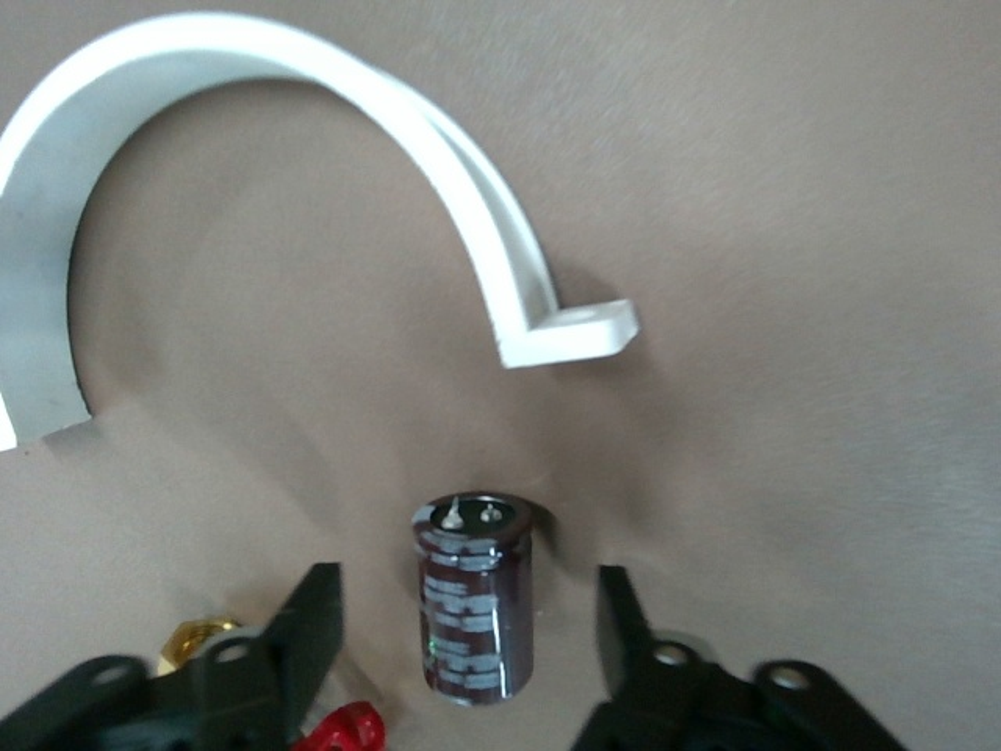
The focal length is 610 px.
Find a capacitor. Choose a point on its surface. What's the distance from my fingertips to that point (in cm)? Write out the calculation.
Where the fingertips would meet: pixel (467, 611), depth ≈ 16.4 cm
Capacitor: pixel (474, 535), depth ≈ 14.5 cm
Ahead = object depth - fingertip depth = 14.5 - 16.4 = -1.9 cm
Right of the fingertips ≈ 0.3 cm
Down from the fingertips ≈ -2.6 cm
Total distance = √(ahead² + right² + down²) = √((-1.9)² + 0.3² + (-2.6)²) = 3.2 cm
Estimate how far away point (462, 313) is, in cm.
15.6
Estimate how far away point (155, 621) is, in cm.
21.2
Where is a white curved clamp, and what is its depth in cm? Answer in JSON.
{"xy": [130, 74], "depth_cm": 14.3}
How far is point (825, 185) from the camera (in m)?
0.13
